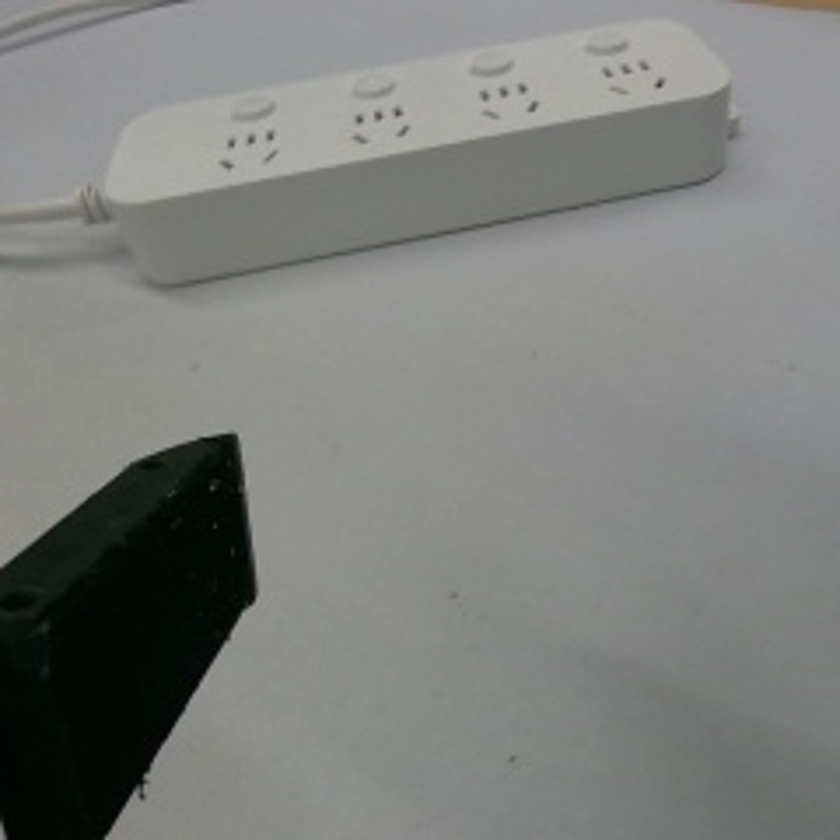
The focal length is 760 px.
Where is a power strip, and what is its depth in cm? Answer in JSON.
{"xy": [274, 176], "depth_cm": 22.6}
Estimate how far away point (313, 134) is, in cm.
24.2
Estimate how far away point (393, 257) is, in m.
0.24
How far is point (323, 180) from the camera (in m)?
0.23
